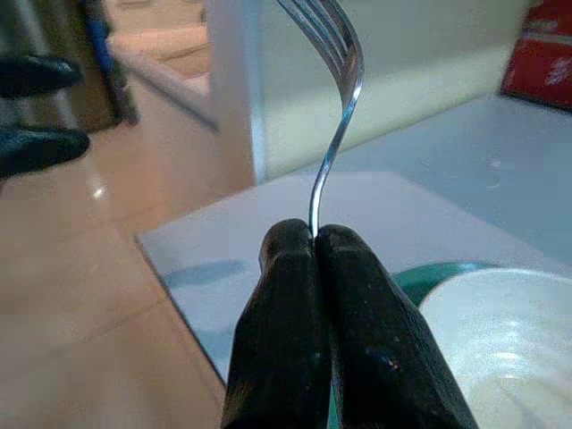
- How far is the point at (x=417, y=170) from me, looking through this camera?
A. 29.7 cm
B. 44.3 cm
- B
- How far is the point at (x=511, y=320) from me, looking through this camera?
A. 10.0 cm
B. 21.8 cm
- B
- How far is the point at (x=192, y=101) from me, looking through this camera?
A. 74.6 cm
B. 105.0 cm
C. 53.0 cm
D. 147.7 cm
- C
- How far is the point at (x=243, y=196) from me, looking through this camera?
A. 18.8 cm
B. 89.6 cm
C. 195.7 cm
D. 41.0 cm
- D
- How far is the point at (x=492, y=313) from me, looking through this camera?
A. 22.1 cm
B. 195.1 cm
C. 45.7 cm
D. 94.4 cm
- A
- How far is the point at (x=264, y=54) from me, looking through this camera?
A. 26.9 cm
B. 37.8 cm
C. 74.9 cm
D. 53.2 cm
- B
